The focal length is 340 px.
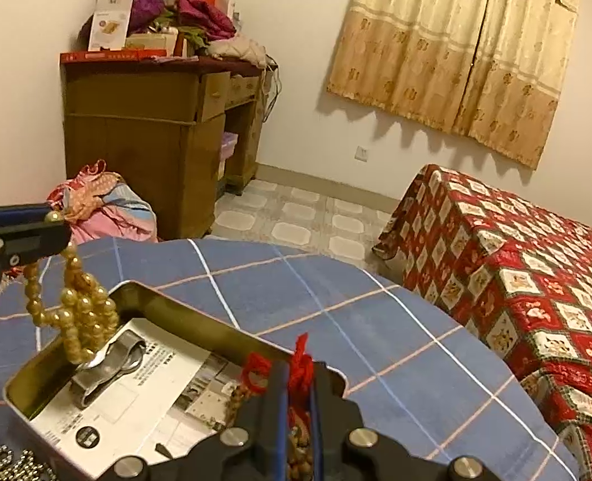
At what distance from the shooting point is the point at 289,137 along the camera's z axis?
222.4 cm

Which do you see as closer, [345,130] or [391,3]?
[391,3]

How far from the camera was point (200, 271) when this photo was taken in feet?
1.173

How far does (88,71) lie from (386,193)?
1.944 meters

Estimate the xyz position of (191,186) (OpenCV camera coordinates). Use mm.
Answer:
(-386, -208, 1224)

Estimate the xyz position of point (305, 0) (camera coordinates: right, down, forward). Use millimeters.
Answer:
(58, -1517, 1753)

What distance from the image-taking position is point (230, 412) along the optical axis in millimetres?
227

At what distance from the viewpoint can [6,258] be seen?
0.106 metres

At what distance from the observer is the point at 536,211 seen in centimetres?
118.3

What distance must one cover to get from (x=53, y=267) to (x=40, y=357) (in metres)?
0.168

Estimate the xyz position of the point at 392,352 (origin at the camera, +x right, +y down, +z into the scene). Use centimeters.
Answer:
(9.6, 10.9, 31.5)

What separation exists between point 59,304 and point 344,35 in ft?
6.811

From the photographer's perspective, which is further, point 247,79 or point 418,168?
point 418,168

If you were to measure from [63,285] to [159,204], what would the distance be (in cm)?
97.5

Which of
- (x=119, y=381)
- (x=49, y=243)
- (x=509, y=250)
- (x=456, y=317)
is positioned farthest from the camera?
(x=456, y=317)

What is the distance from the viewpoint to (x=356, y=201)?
2.344m

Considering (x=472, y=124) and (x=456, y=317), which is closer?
(x=456, y=317)

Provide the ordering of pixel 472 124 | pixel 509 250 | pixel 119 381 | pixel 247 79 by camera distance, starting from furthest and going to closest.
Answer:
pixel 472 124
pixel 247 79
pixel 509 250
pixel 119 381

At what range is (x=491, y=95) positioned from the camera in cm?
174.8

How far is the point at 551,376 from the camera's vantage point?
13.76 inches

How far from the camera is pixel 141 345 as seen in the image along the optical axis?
9.80 inches

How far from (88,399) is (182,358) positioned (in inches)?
3.47

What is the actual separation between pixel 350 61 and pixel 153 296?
2018 mm
